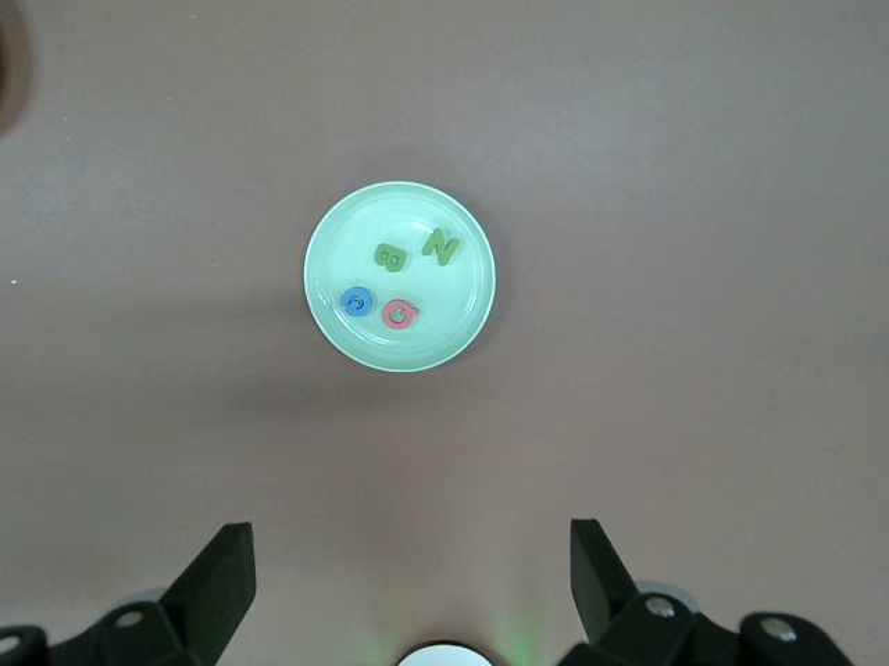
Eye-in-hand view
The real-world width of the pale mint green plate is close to one hundred ninety-eight millimetres.
